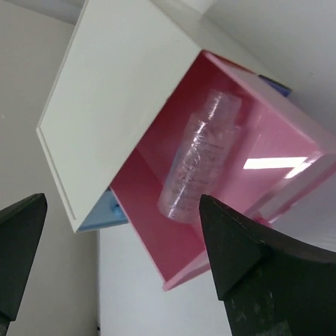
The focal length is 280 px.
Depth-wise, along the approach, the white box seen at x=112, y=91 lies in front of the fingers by 0.133 meters.
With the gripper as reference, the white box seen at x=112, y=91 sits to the left.
